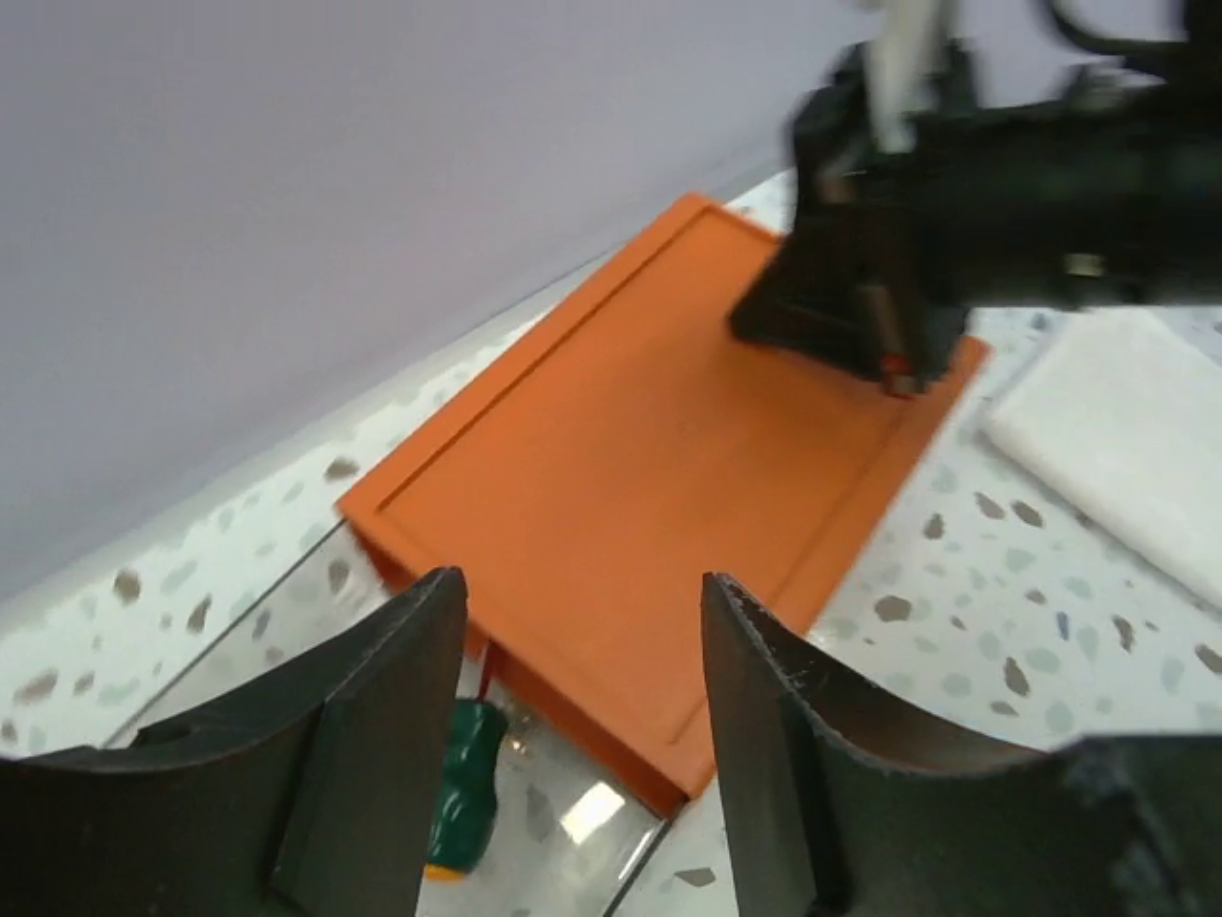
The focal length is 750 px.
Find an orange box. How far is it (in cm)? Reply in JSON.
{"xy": [638, 449], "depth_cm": 29.0}
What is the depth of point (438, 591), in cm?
12.6
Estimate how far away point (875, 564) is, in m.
0.43
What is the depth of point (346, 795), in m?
0.08
